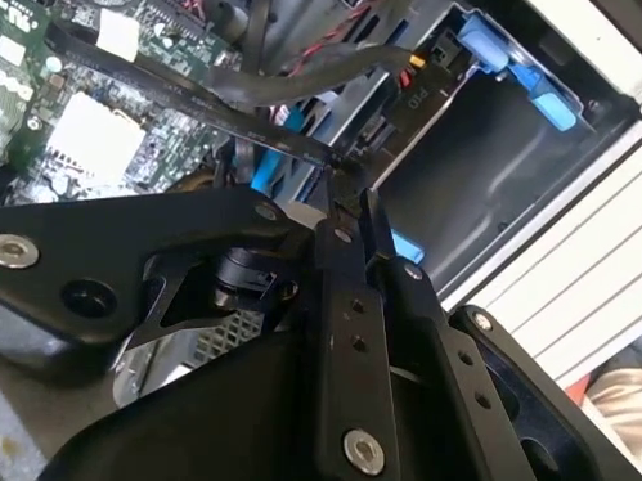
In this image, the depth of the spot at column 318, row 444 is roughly 6.3 cm.
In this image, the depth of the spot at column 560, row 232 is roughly 37.5 cm.
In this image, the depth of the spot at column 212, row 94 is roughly 14.5 cm.
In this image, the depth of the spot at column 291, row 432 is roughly 7.1 cm.
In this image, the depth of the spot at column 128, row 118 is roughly 29.8 cm.
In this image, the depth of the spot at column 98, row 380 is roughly 7.0 cm.
